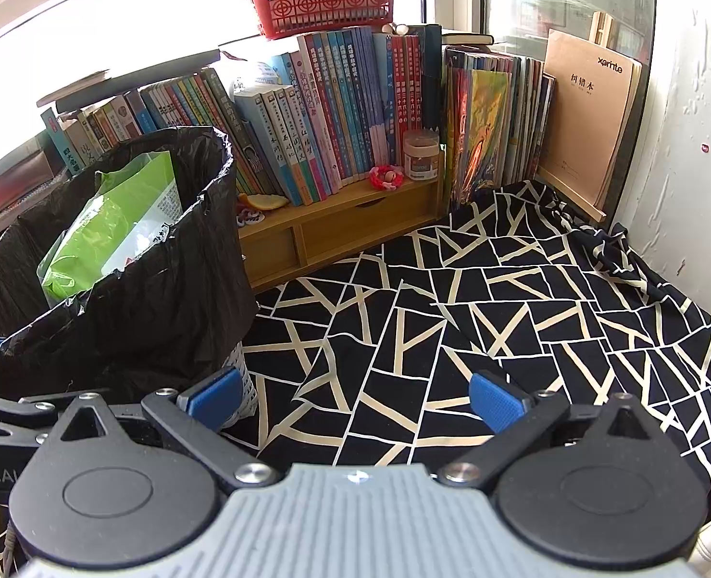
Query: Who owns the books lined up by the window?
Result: The photo can't tell me who owns them.
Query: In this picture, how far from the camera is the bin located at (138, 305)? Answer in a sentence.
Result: It's 159 mm away.
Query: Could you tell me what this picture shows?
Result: A two-fingered gripper with blue pads faces a black, line-patterned cloth, with a bag-lined bin on the left and rows of books on a low wooden shelf behind.
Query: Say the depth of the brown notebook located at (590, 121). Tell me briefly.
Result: Maybe 426 mm.
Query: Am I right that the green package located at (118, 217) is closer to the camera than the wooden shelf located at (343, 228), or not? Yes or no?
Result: Yes.
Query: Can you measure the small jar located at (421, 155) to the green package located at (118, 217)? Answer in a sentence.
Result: I'd say 401 mm.
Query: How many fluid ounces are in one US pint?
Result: 16 fluid ounces
